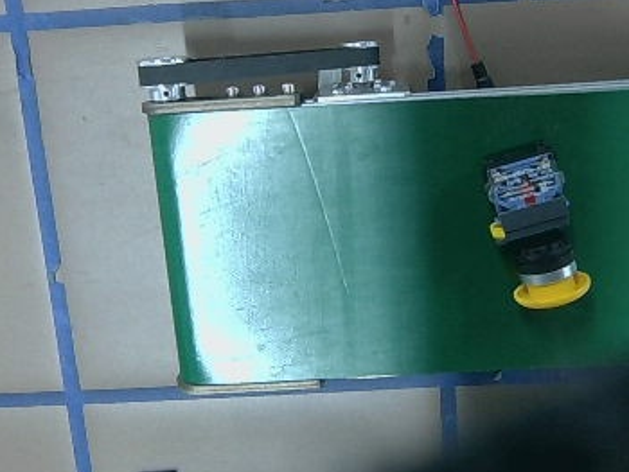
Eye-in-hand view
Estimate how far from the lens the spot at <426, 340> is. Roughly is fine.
18 in

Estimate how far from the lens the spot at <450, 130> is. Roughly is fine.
16 in

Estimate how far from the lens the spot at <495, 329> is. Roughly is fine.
17 in

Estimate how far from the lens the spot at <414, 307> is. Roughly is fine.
17 in

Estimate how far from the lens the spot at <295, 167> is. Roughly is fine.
17 in

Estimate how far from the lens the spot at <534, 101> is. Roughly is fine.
16 in

